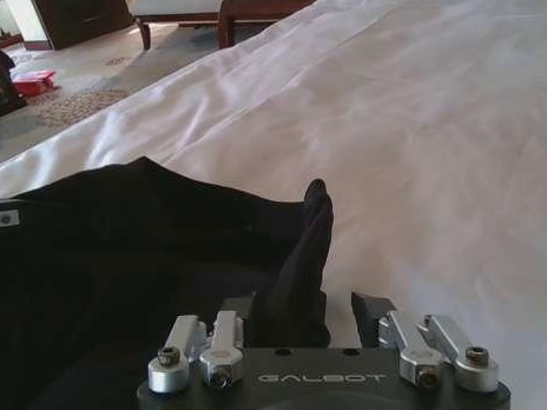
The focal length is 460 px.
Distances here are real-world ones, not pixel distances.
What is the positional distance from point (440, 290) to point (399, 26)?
61.8 centimetres

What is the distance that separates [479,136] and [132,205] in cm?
32.8

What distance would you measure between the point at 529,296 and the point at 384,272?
91 millimetres

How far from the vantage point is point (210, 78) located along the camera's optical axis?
76.9cm

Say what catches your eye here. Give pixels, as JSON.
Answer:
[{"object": "shirt", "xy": [307, 258]}]

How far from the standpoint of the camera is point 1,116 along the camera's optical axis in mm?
2930

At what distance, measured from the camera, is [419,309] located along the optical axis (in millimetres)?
288

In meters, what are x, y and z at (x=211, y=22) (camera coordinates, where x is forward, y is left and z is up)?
(3.301, 0.443, 1.306)

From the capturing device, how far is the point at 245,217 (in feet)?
1.08

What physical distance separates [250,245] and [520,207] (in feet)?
0.68

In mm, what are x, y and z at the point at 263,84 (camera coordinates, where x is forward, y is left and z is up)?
(666, 14, 175)

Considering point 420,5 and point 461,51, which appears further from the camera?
point 420,5

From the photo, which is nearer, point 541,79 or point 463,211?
point 463,211

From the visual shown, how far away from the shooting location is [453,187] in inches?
15.11

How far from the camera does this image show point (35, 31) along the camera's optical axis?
4.34m

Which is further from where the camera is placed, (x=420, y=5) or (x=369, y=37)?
(x=420, y=5)

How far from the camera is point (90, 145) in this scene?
0.60m

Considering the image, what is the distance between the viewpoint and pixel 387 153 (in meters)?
0.45
